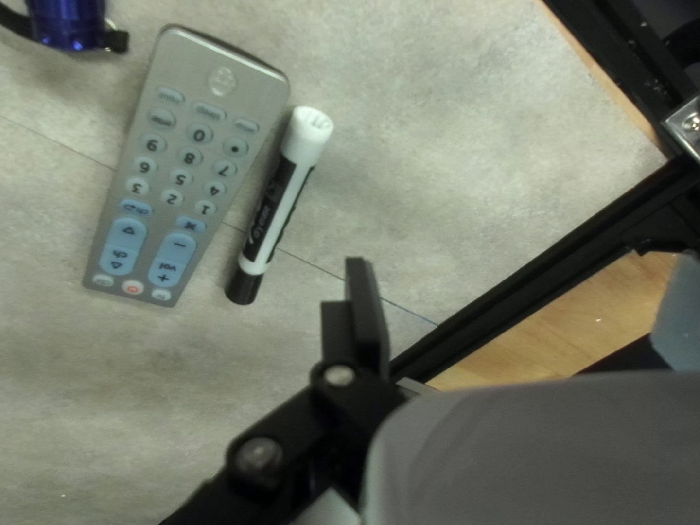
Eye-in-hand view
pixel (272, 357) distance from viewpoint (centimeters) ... 36
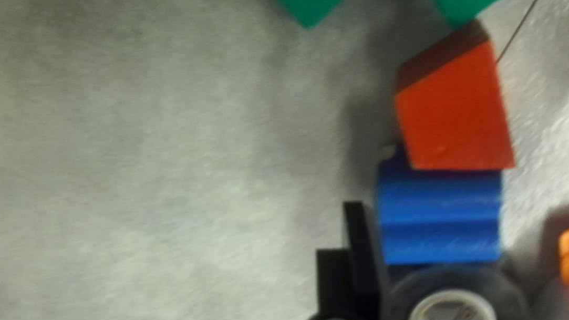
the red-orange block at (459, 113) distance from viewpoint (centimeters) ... 17
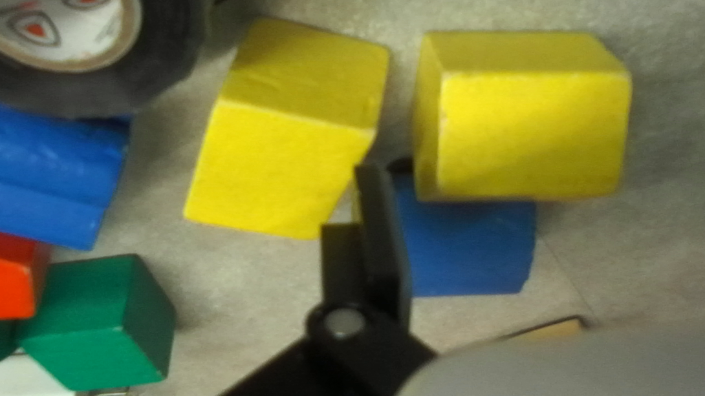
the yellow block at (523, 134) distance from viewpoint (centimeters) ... 15
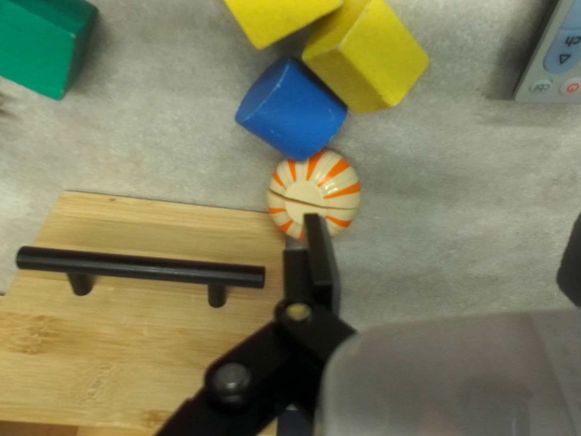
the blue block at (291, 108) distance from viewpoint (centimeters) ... 21
